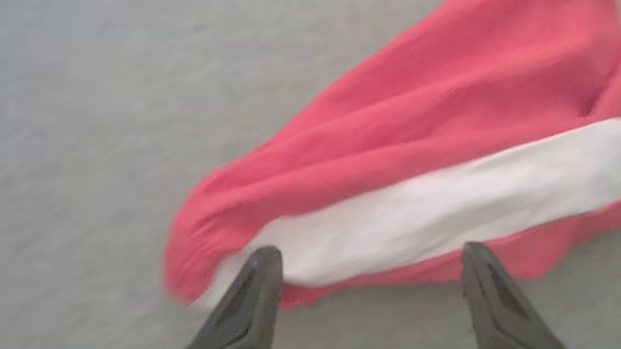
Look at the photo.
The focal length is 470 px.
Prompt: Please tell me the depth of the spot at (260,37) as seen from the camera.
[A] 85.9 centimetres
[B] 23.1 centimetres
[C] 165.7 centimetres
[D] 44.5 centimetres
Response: [B]

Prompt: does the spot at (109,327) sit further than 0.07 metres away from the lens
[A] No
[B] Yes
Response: [B]

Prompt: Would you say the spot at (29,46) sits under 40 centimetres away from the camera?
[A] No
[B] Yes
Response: [B]

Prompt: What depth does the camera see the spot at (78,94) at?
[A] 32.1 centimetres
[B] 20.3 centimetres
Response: [B]

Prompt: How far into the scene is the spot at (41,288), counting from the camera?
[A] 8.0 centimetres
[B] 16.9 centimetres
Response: [B]

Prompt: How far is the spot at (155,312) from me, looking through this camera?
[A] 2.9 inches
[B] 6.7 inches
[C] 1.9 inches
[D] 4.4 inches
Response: [B]

